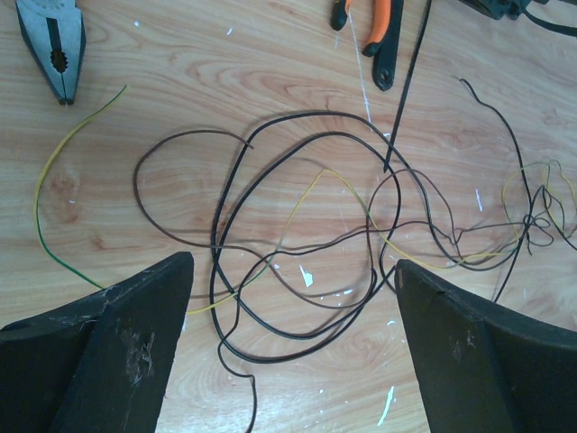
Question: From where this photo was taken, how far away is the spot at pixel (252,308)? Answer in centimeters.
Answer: around 24.4 cm

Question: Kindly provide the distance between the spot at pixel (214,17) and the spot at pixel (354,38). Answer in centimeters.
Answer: around 13.7 cm

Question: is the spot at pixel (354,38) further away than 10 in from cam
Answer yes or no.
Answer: yes

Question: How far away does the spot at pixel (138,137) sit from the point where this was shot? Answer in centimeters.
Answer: around 21.5 cm

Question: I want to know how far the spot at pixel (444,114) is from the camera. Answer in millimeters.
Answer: around 386 mm

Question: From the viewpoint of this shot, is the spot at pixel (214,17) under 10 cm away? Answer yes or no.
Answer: no

